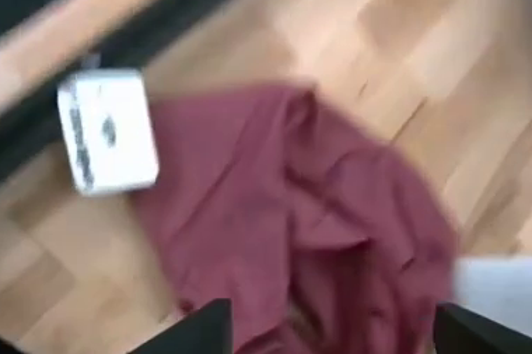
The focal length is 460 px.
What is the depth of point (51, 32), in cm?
19.2
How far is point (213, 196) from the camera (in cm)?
19.7
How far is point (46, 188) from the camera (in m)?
0.199
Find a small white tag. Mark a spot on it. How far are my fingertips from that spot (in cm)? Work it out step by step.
Where the fingertips would meet: pixel (336, 319), depth ≈ 11.0 cm
Small white tag: pixel (108, 129), depth ≈ 18.6 cm
Forward = object depth − fingertip depth = 18.6 − 11.0 = 7.6 cm
Right of the fingertips ≈ -8.6 cm
Down from the fingertips ≈ -6.5 cm
Distance = √(forward² + right² + down²) = √(7.6² + (-8.6)² + (-6.5)²) = 13.2 cm
